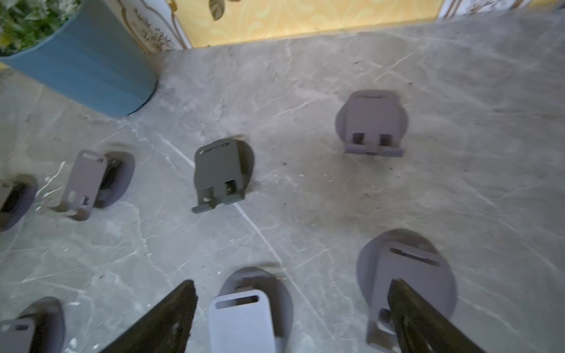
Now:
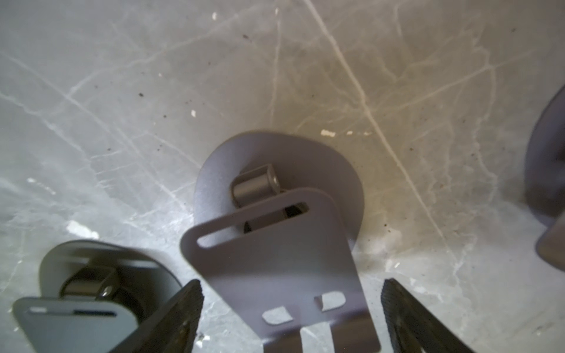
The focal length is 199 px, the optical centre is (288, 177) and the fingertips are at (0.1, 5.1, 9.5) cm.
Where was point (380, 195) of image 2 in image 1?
[296, 311]
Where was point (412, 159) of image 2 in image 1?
[307, 291]
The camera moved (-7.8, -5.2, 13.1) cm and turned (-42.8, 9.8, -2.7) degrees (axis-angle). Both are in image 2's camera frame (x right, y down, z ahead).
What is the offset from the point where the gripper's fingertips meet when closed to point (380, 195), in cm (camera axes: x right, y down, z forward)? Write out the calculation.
In image 1: (296, 311)
Lens distortion: small
Corrected for the turn = (296, 311) rotated by (42.8, -9.8, 2.7) degrees = (260, 146)
Shift in x = 260 - 380 = -120 px
Pixels from centre = 260 - 288 = -28 px
Depth = (focal length * move right - pixels from centre * move ahead) / shift = (199 * (-7.8) - (-28) * 13.1) / (-120) = (-1552.2 - (-366.8)) / (-120) = -1185.4 / (-120) = 9.9 cm
Right of the camera = (x - centre x) * depth / focal length = (380 - 288) * 9.9 / 199 = 4.6 cm
Down from the camera = (y - centre y) * depth / focal length = (195 - 177) * 9.9 / 199 = 0.9 cm
Offset = (right, down, depth) - fingertips = (4.6, 0.9, 9.9) - (0.1, 5.1, 9.5) = (4.5, -4.2, 0.4) cm
Would the fingertips close on that exact spot? no
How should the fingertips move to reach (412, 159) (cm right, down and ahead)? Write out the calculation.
In image 1: (307, 291)
Lens distortion: small
Corrected for the turn = (307, 291) rotated by (42.8, -9.8, 2.7) degrees = (270, 131)
Shift in x = 270 - 412 = -142 px
Pixels from centre = 270 - 288 = -18 px
Depth = (focal length * move right - pixels from centre * move ahead) / shift = (199 * (-7.8) - (-18) * 13.1) / (-142) = (-1552.2 - (-235.8)) / (-142) = -1316.4 / (-142) = 9.3 cm
Right of the camera = (x - centre x) * depth / focal length = (412 - 288) * 9.3 / 199 = 5.8 cm
Down from the camera = (y - centre y) * depth / focal length = (159 - 177) * 9.3 / 199 = -0.8 cm
Offset = (right, down, depth) - fingertips = (5.8, -0.8, 9.3) - (0.1, 5.1, 9.5) = (5.7, -5.9, -0.2) cm
Would the fingertips close on that exact spot? no
